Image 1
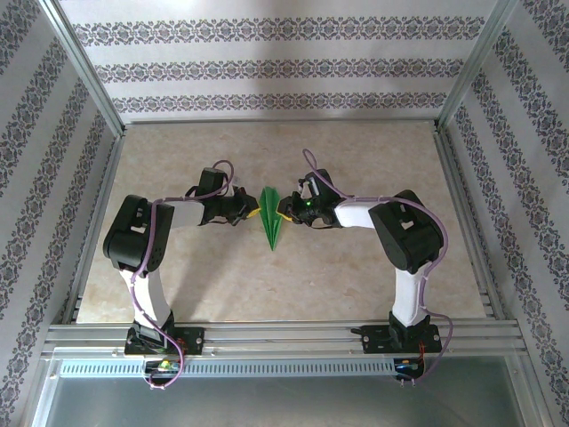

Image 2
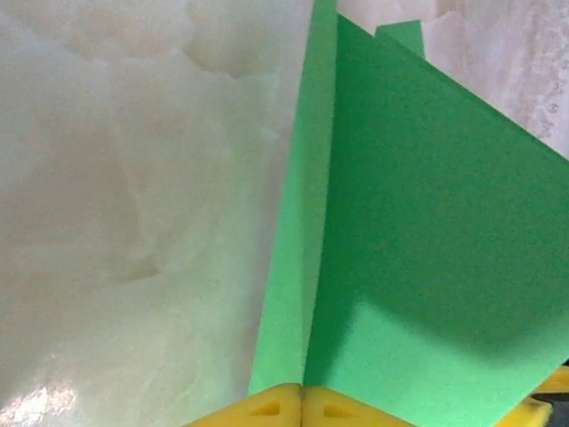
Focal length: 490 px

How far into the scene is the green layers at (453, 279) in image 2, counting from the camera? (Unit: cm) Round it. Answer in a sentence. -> The camera is 10 cm from the green layers at (453, 279) in image 2.
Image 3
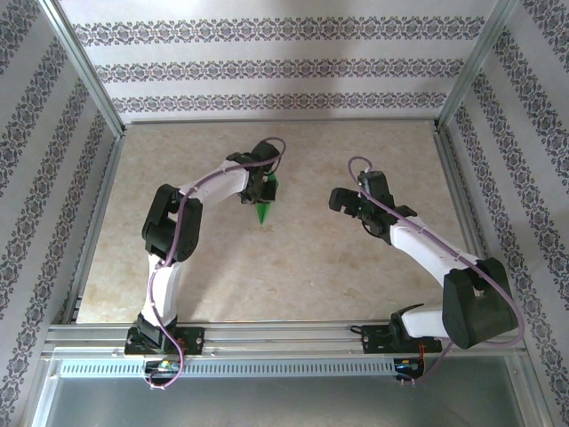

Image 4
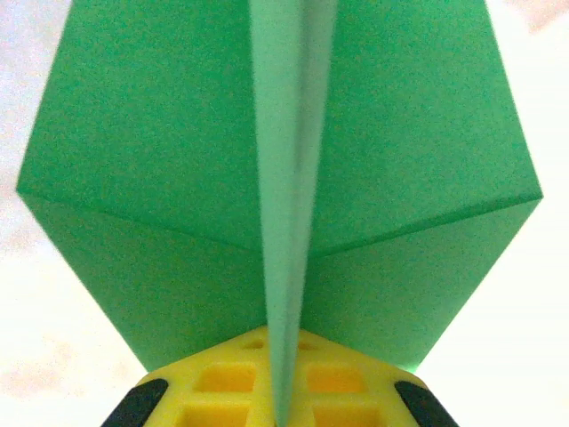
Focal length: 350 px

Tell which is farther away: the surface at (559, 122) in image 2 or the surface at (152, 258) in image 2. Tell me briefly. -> The surface at (559, 122) in image 2 is farther.
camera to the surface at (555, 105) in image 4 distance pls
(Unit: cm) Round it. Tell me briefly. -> The depth is 12 cm.
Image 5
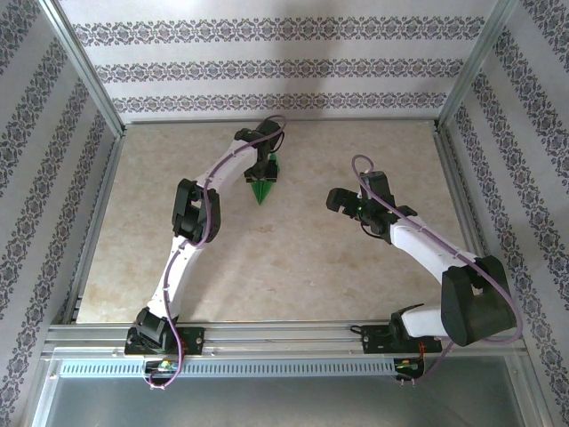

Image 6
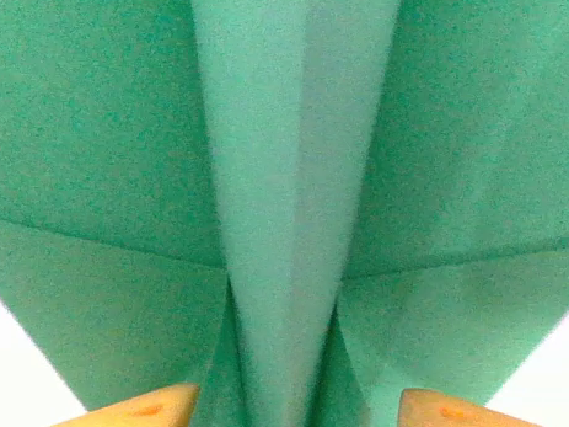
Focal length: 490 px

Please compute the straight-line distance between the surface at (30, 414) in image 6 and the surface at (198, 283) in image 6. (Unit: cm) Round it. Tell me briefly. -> That's roughly 6 cm.
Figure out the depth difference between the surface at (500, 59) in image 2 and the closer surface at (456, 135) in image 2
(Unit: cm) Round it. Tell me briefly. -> Looks like 17 cm.
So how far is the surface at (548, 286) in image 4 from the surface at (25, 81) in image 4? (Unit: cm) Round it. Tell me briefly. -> Around 20 cm, point to point.
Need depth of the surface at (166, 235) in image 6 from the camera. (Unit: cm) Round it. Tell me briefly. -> Depth: 9 cm.
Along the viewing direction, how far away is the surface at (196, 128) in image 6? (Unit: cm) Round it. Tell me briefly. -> Somewhere near 9 cm.
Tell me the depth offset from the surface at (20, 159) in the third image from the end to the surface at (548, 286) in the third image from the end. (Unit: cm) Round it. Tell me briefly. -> 3 cm farther.
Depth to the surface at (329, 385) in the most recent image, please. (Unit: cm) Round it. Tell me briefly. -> The depth is 9 cm.
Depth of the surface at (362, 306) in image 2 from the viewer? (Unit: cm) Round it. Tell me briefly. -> That's 10 cm.
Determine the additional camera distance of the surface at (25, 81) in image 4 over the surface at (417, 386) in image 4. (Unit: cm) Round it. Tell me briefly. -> The surface at (25, 81) in image 4 is 4 cm farther back.
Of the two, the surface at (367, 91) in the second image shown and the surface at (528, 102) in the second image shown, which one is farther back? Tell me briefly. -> the surface at (528, 102) in the second image shown
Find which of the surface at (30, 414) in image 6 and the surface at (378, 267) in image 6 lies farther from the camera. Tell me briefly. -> It's the surface at (30, 414) in image 6.
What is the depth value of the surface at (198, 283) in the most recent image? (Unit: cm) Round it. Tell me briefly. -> Maybe 10 cm.
